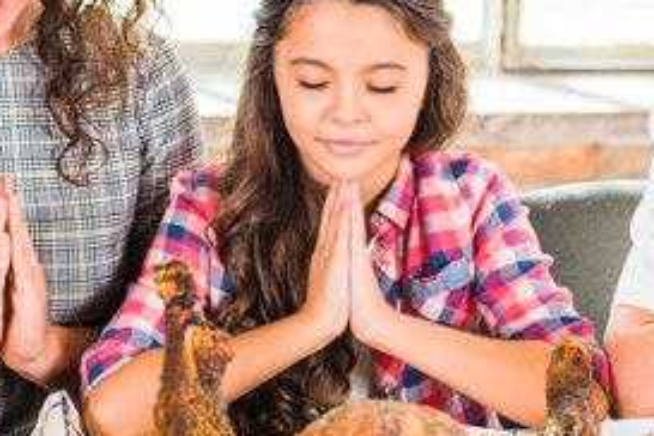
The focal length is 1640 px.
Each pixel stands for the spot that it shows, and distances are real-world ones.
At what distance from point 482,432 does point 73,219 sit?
0.75m

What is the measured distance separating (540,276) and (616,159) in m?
1.60

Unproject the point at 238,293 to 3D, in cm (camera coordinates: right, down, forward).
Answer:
(-13, 11, 234)

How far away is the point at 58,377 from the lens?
95.2 inches

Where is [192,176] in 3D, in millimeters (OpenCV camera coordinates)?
(-197, -62, 2416)

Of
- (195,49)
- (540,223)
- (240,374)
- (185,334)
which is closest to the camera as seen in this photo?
(185,334)

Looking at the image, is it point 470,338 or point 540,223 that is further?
point 540,223

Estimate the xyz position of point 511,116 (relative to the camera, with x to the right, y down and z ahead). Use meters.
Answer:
(0.43, -0.24, 3.81)

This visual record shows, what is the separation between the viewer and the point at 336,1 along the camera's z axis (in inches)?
87.5

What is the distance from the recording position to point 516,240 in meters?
2.40

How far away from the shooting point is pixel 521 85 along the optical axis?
13.3ft

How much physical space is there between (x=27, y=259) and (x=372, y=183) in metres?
0.52

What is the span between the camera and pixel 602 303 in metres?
2.90

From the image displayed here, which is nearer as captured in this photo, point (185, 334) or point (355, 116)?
point (185, 334)

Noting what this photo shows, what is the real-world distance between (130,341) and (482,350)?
0.48m

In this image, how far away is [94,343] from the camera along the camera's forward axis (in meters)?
2.33

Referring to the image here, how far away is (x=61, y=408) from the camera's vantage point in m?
2.10

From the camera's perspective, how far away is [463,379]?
87.0 inches

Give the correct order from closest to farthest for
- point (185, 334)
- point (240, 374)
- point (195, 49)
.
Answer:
1. point (185, 334)
2. point (240, 374)
3. point (195, 49)

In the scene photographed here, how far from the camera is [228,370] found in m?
2.17

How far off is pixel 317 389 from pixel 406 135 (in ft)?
1.26

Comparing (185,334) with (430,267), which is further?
(430,267)

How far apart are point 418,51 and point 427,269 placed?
0.34 metres
